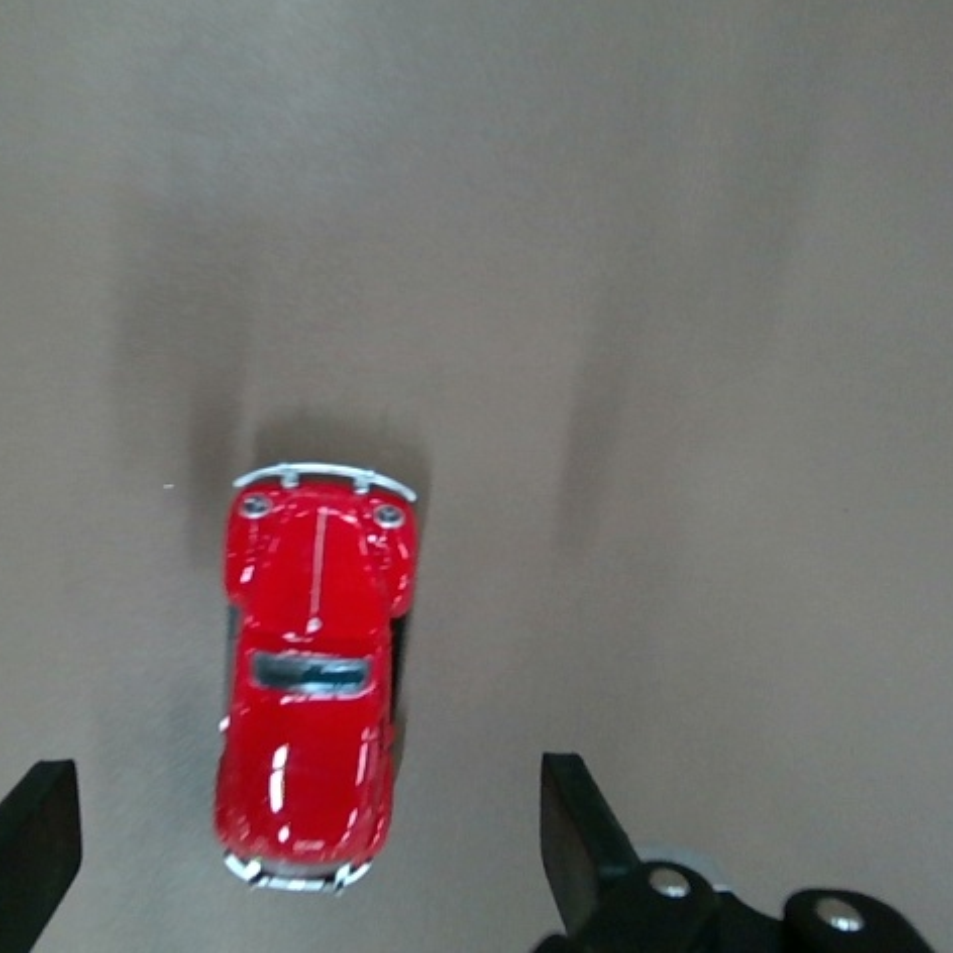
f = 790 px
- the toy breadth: 3.8 cm.
